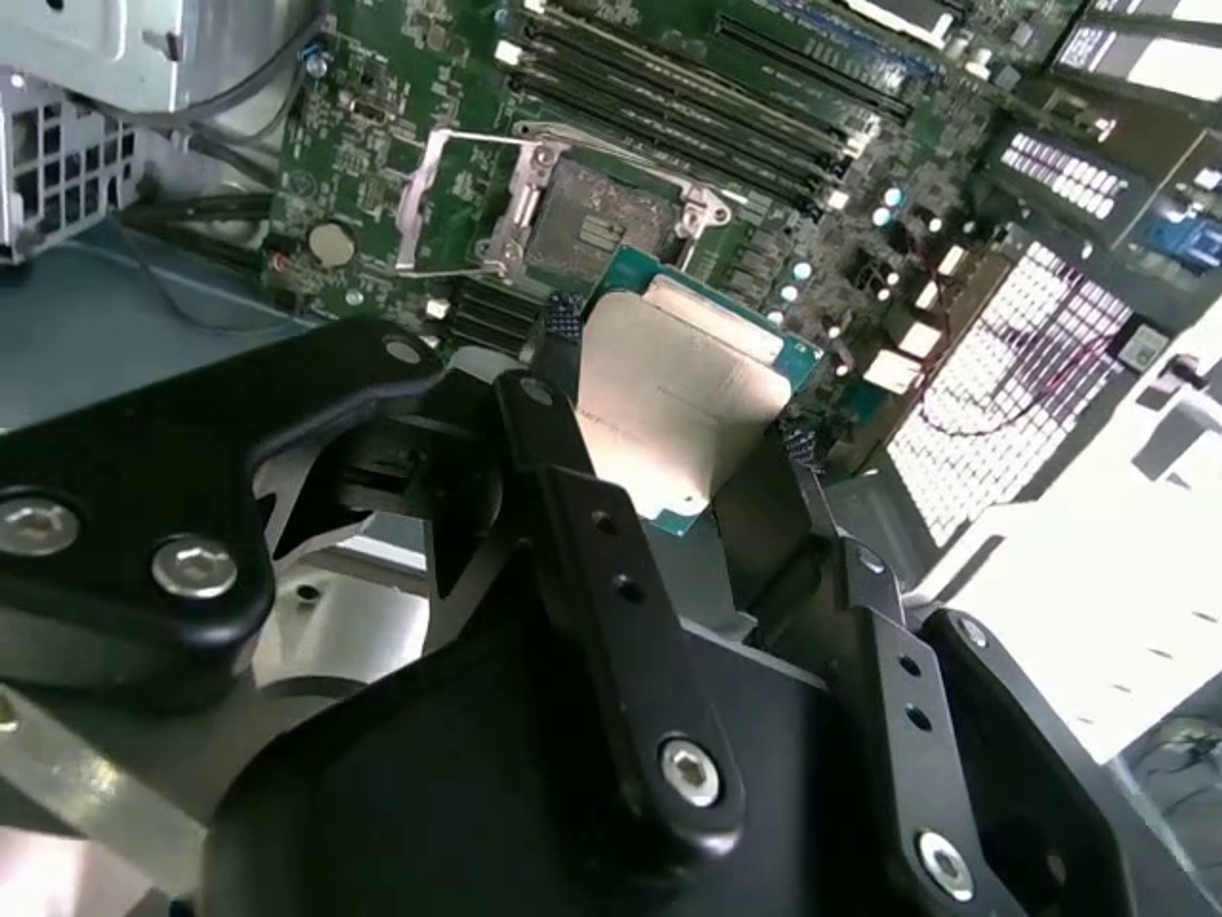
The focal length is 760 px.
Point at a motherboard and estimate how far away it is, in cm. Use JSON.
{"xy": [778, 148], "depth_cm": 32.4}
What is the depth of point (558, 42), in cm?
30.0
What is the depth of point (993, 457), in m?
0.290
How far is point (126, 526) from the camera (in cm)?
6.2
